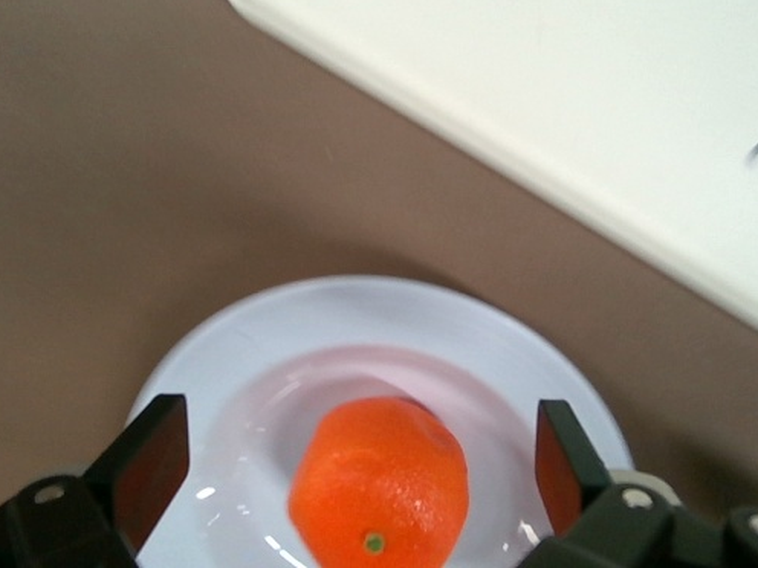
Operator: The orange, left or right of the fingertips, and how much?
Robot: right: 0.2 cm
